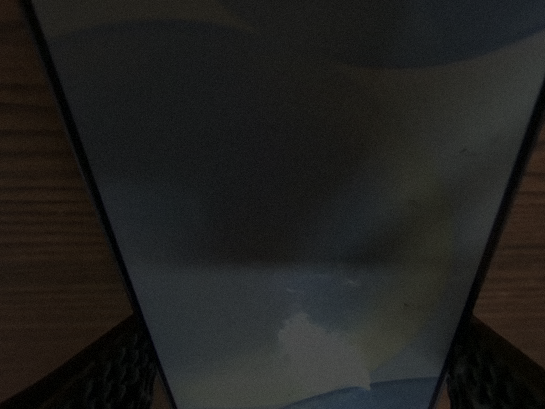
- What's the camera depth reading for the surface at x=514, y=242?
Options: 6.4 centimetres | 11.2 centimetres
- 11.2 centimetres
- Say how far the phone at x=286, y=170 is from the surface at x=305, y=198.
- 0.7 centimetres
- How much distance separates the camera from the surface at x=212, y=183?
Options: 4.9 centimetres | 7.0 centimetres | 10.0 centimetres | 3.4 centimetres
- 7.0 centimetres
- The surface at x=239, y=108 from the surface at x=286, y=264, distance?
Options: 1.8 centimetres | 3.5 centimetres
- 3.5 centimetres
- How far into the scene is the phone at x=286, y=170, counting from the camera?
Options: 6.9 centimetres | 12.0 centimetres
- 6.9 centimetres
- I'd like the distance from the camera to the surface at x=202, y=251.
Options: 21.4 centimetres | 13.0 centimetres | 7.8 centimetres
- 7.8 centimetres
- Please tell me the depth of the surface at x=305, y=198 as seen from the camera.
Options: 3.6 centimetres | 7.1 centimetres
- 7.1 centimetres
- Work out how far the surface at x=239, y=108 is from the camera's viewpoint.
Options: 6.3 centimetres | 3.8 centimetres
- 6.3 centimetres
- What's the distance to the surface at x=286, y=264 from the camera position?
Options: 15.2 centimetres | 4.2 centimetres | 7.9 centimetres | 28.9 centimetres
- 7.9 centimetres
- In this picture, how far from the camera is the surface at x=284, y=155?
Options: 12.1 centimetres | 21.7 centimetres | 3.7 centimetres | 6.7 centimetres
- 6.7 centimetres
